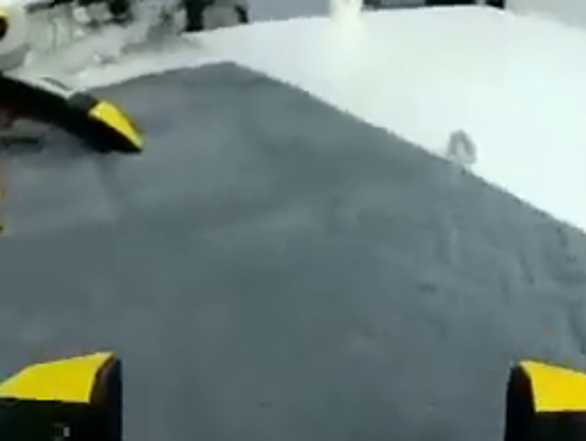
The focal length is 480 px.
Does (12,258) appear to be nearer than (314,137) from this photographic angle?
Yes

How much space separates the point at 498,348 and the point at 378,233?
0.326 feet

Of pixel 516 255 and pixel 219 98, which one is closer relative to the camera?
pixel 516 255

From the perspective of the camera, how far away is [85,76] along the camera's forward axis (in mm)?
580

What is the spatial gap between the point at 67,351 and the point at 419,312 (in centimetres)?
15.5

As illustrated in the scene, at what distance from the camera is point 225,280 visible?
0.232 meters

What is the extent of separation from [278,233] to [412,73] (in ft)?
1.129

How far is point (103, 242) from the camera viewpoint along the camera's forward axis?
26.0cm

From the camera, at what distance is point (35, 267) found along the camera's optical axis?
23.9 centimetres

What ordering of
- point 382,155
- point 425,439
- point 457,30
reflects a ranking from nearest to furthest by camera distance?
point 425,439 < point 382,155 < point 457,30

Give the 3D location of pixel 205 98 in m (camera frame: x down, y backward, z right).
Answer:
(-0.121, -0.467, -0.088)

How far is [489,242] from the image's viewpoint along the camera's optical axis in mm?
247

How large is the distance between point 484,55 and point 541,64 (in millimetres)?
82

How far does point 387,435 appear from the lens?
0.510 feet

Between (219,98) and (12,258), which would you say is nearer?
(12,258)

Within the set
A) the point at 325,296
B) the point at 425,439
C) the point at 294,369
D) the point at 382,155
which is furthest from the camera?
the point at 382,155

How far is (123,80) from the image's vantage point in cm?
54.0

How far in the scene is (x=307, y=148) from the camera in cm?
35.7

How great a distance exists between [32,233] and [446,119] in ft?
1.120

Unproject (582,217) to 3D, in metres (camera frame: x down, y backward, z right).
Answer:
(0.004, -0.261, 0.179)

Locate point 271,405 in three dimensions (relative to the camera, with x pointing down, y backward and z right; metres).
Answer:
(0.069, -0.169, -0.008)

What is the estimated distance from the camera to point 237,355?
191 millimetres

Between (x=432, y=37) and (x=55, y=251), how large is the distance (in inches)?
26.08
